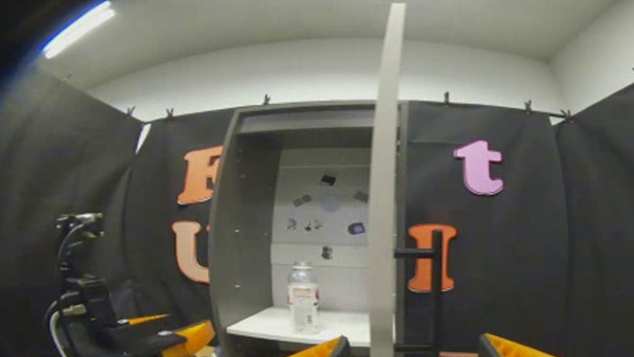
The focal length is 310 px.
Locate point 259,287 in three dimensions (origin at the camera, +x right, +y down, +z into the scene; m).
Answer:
(-0.188, 0.353, 0.839)

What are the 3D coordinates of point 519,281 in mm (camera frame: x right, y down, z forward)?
(700, 406, 821)

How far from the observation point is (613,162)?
680mm

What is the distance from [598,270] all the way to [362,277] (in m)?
0.855

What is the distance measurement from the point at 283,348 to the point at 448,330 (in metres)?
0.585

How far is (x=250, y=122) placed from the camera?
78.2 centimetres

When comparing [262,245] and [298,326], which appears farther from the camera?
[262,245]

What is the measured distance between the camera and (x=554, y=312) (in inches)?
29.09

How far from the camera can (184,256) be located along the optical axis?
1229mm

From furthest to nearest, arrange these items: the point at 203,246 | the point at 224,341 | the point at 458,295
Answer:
the point at 203,246, the point at 458,295, the point at 224,341

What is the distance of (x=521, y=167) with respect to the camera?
3.173 ft

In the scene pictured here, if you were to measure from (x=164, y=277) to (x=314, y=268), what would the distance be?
2.680 ft

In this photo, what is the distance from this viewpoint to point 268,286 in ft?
2.941

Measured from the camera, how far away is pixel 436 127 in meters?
1.141

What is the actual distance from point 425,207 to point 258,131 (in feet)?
2.097

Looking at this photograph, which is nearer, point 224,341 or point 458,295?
point 224,341

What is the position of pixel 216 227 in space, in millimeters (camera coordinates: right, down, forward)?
(-235, 115, 654)

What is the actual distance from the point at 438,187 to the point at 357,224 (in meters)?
0.358

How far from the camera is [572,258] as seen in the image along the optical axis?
0.786 m

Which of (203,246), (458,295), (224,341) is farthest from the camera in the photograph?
(203,246)

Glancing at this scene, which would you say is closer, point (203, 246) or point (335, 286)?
point (335, 286)

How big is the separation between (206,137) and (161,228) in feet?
1.684

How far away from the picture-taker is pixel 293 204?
0.982 m
